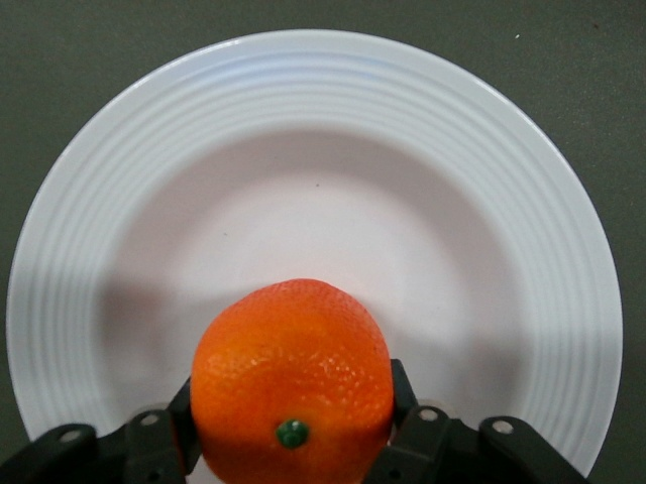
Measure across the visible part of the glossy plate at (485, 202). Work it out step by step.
Actual span ≈ 20.8 cm
Opposite edges: (24, 223), (612, 263)
Span in pixels = √((612 − 24)² + (263 − 223)²) = 589 px
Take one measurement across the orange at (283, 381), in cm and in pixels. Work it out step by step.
Actual span ≈ 6.0 cm
Opposite edges: (191, 381), (392, 381)
Span in pixels = 392 − 191 = 201 px
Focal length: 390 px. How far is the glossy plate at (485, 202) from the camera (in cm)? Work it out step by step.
Distance from the camera = focal length × actual span ÷ span in pixels = 390 × 20.8 ÷ 589 = 13.8 cm
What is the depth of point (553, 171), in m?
0.134
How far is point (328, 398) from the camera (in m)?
0.106
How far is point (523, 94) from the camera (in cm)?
16.2
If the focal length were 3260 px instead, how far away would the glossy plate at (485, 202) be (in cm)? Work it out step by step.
Distance from the camera = focal length × actual span ÷ span in pixels = 3260 × 20.8 ÷ 589 = 115.1 cm
